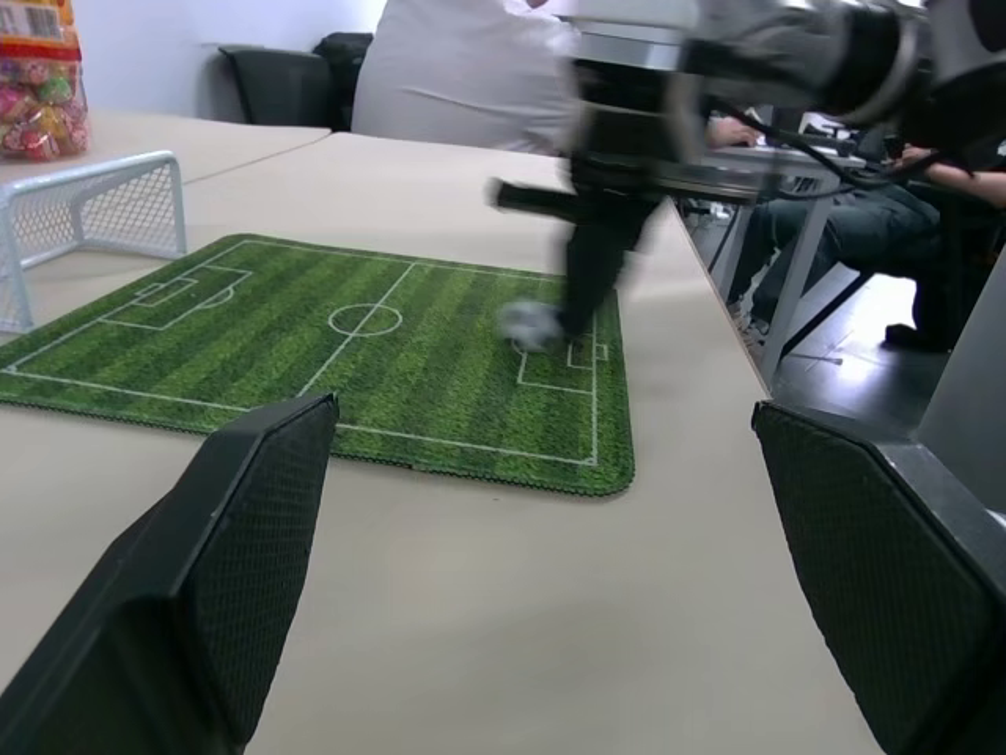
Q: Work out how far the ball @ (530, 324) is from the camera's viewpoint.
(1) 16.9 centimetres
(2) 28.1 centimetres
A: (2) 28.1 centimetres
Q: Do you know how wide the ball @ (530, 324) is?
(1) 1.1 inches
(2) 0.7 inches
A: (1) 1.1 inches
